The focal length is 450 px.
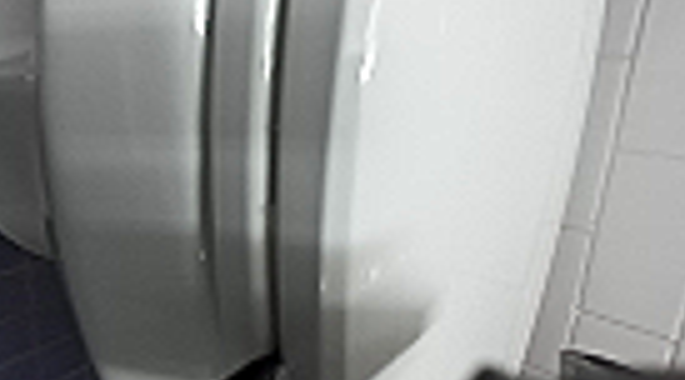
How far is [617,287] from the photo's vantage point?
411 mm

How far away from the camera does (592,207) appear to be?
0.417 meters

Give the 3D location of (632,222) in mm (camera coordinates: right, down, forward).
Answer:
(256, 29, 400)

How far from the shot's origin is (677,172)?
1.242ft

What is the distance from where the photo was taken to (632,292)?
40.5cm

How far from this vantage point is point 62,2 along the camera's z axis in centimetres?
10.4

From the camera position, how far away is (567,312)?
44.0 centimetres

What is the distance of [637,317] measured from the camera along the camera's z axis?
0.405 m

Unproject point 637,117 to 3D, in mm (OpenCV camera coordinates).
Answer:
(255, -63, 391)

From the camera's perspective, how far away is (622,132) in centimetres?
39.9

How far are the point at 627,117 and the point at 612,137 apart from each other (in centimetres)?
2.0

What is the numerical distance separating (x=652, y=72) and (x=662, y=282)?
0.180 m

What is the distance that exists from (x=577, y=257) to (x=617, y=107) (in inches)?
5.57

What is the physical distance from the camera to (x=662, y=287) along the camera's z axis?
0.392 meters

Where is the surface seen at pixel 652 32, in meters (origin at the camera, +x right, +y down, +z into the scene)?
(0.260, -0.132, 0.381)

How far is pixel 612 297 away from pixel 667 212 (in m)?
0.090
